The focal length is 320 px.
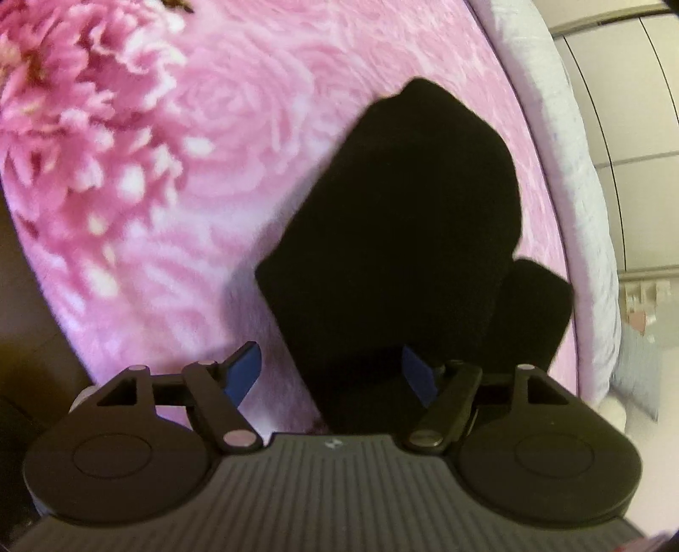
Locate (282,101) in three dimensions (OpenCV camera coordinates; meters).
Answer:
(-0.035, -0.116, 0.194)

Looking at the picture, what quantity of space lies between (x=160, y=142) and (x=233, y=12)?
0.13 m

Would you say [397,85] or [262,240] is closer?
[262,240]

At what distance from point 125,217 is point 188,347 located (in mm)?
74

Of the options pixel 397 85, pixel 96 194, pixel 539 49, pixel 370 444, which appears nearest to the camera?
pixel 370 444

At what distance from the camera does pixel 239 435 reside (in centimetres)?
6.1

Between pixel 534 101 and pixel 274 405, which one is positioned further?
pixel 534 101

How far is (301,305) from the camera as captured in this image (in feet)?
0.52

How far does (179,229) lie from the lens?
0.485 ft

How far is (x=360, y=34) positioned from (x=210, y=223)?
264 millimetres

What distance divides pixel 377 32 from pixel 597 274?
0.94 meters

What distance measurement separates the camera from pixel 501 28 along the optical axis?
21.32 inches

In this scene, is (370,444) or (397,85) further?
(397,85)

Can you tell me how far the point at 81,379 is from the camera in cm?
11.2

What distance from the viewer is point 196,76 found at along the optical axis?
0.500ft

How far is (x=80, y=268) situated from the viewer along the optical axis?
115mm

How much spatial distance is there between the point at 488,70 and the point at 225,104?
0.63 metres

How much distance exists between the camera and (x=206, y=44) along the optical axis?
15.5 centimetres

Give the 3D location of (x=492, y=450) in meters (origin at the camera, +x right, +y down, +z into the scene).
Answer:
(0.033, 0.037, 0.051)

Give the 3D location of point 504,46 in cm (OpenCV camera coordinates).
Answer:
(43.8, -57.2, 56.7)

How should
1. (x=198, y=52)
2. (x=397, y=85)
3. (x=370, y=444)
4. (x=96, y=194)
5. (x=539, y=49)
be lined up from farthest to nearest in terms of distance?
(x=539, y=49)
(x=397, y=85)
(x=198, y=52)
(x=96, y=194)
(x=370, y=444)

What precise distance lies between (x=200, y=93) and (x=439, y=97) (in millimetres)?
176

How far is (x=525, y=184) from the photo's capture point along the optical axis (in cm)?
55.2
